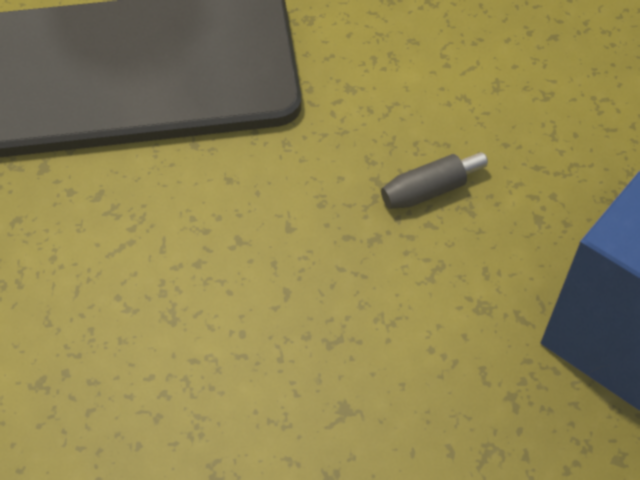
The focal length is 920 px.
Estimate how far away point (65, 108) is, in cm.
33.8
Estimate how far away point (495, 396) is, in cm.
28.0
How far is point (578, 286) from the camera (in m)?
0.256
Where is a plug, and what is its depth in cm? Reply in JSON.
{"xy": [430, 180], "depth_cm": 31.3}
